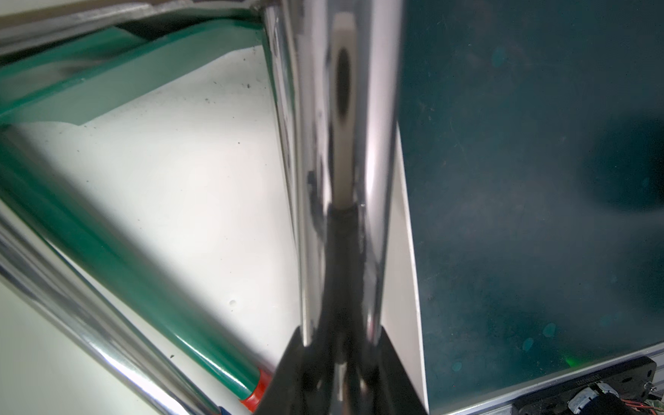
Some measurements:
Let me know the depth of the spot at pixel (263, 156).
Answer: Roughly 179 millimeters
Let me know the depth of the spot at pixel (581, 8).
Answer: Roughly 189 millimeters
Let me know the depth of the spot at pixel (73, 274).
Answer: Roughly 147 millimeters
